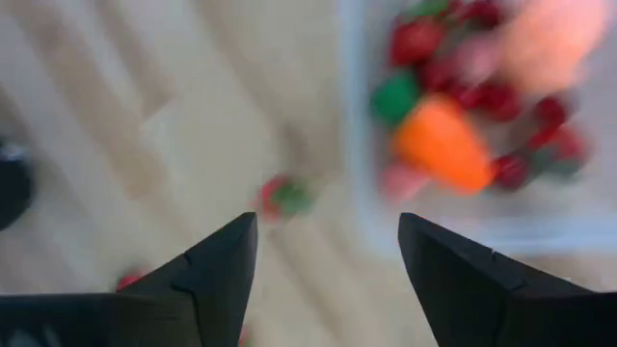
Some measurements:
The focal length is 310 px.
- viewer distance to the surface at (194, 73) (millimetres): 242
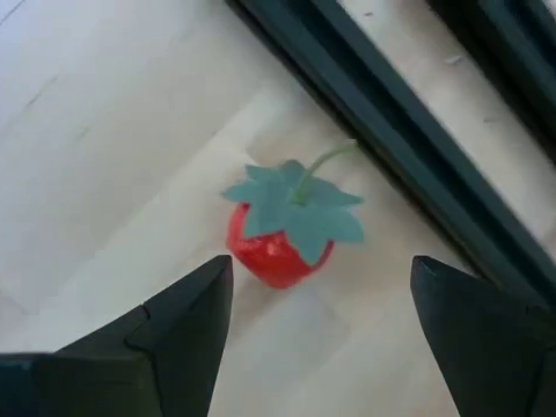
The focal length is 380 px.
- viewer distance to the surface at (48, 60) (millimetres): 122
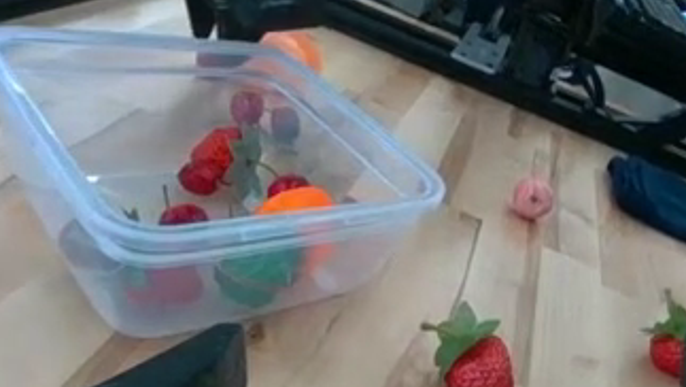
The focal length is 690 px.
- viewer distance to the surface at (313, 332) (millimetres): 354
